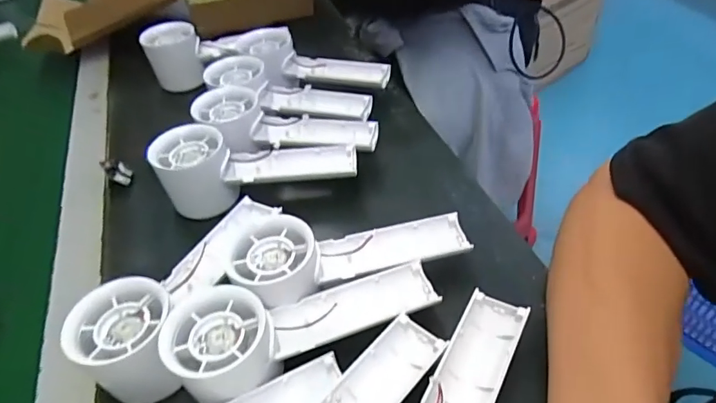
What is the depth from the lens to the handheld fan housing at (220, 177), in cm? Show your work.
Edges: (170, 202), (354, 148)
Actual size parallel to the image plane ≈ 15.8 cm
Size in pixels = √((354 − 170)² + (202 − 148)²) = 192 px
Focal length ≈ 470 px
Distance = focal length × actual size ÷ size in pixels = 470 × 15.8 ÷ 192 = 38.7 cm
